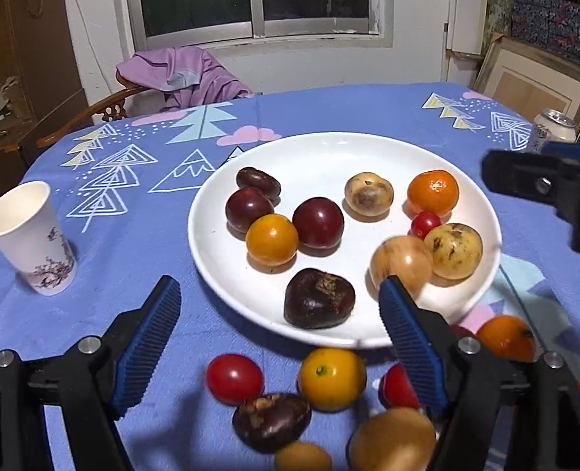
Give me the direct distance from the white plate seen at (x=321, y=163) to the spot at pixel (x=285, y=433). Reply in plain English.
Taking depth into account, the white plate seen at (x=321, y=163) and the spot at pixel (x=285, y=433) are 269 millimetres apart.
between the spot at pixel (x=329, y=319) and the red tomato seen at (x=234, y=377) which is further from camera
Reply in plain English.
Seen from the camera, of the spot at pixel (x=329, y=319) and the red tomato seen at (x=234, y=377) the further one is the spot at pixel (x=329, y=319).
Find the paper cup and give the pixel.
(x=28, y=238)
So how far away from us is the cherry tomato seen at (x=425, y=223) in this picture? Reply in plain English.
The cherry tomato seen at (x=425, y=223) is at a depth of 239 millimetres.
